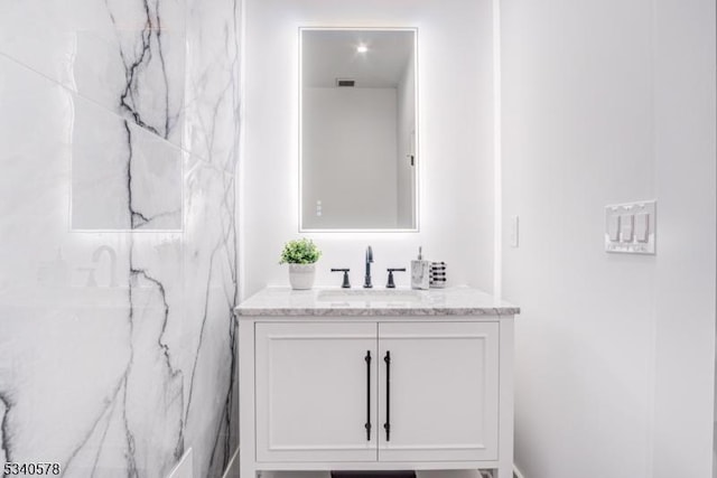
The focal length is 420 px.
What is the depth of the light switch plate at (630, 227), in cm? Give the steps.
Opposite edges: (630, 202), (630, 254)
Actual span ~ 12.5 cm
Apparent span = 254 - 202 = 52 px
Depth = focal length * actual span / apparent span = 420 * 12.5 / 52 = 101.0 cm
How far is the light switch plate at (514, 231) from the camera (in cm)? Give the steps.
Opposite edges: (515, 215), (514, 247)
Actual span ~ 14.1 cm
Apparent span = sqrt((515 - 514)**2 + (247 - 215)**2) = 32 px
Depth = focal length * actual span / apparent span = 420 * 14.1 / 32 = 185.1 cm
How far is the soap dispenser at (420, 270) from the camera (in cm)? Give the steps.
Opposite edges: (420, 246), (420, 289)
Actual span ~ 19.9 cm
Apparent span = 289 - 246 = 43 px
Depth = focal length * actual span / apparent span = 420 * 19.9 / 43 = 194.4 cm
